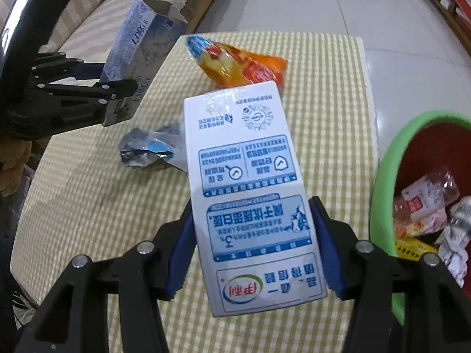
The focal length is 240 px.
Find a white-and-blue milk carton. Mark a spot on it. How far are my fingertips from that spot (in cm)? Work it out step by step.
Where the fingertips would meet: at (257, 207), depth ≈ 12.9 cm
White-and-blue milk carton: at (251, 212), depth ≈ 9.6 cm
Ahead = object depth − fingertip depth = 9.6 − 12.9 = -3.3 cm
Right of the fingertips ≈ -0.3 cm
Down from the fingertips ≈ -0.7 cm
Distance = √(ahead² + right² + down²) = √((-3.3)² + (-0.3)² + (-0.7)²) = 3.4 cm
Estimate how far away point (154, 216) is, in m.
0.24
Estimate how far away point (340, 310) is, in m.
0.17
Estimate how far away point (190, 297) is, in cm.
19.0
